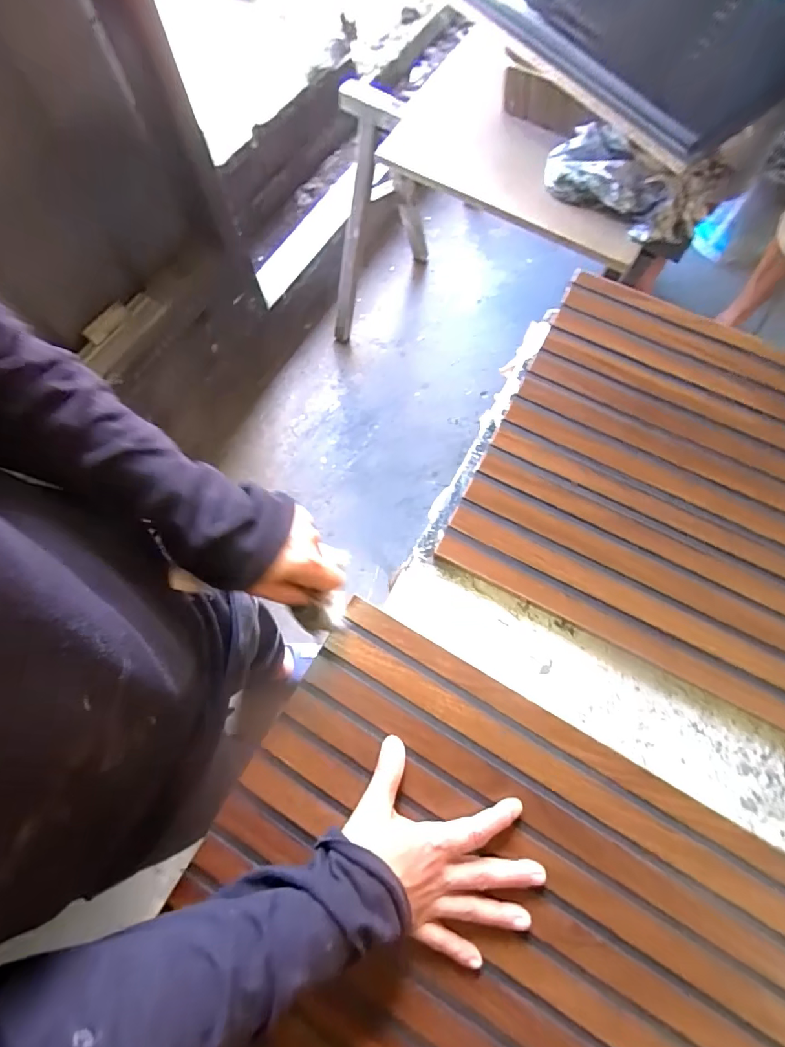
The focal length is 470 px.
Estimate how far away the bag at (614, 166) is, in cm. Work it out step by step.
Edges: (559, 143), (646, 216)
True size ≈ 20.6 cm
Size in the image = sqrt((646 - 559)^2 + (216 - 143)^2) = 114 px
Distance = focal length * true size / size in the image = 470 * 20.6 / 114 = 84.9 cm
